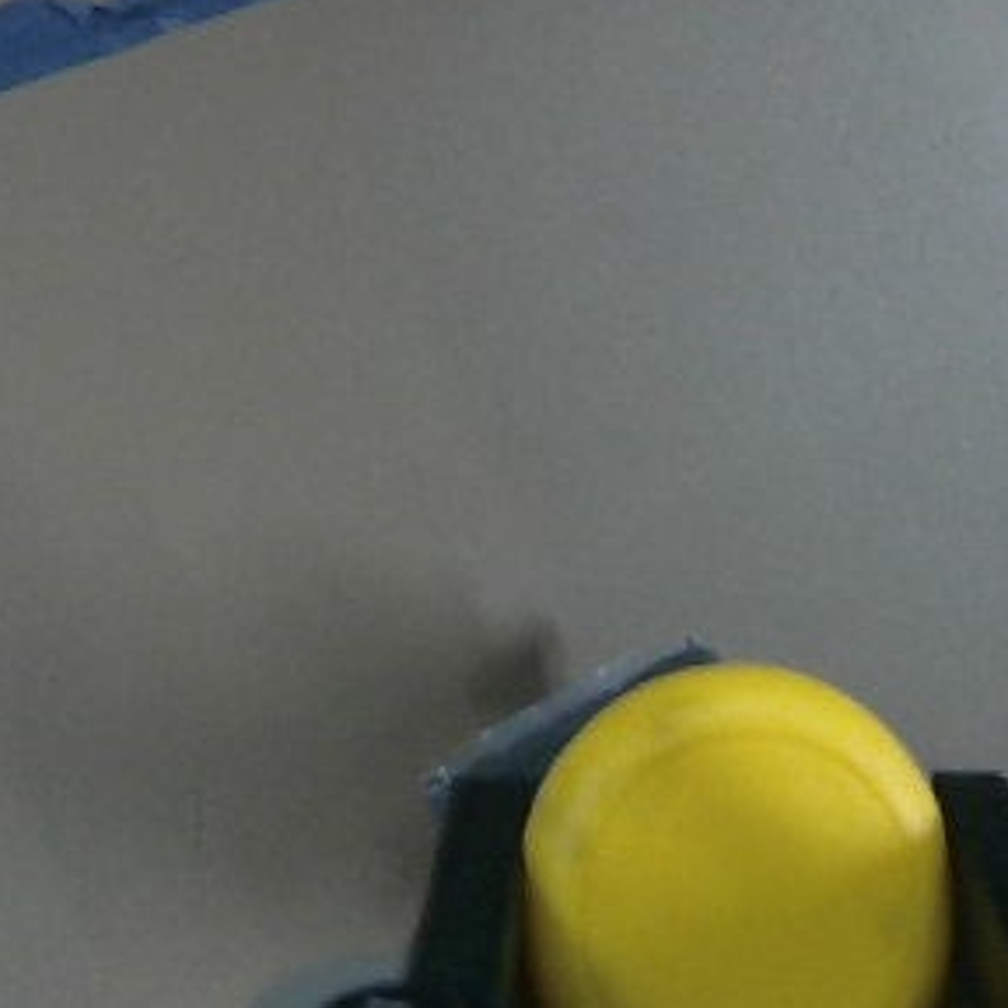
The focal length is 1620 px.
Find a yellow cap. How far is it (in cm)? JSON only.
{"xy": [733, 848], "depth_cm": 13.9}
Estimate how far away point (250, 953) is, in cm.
20.7
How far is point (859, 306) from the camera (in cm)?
23.1
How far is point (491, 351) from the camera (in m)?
0.215
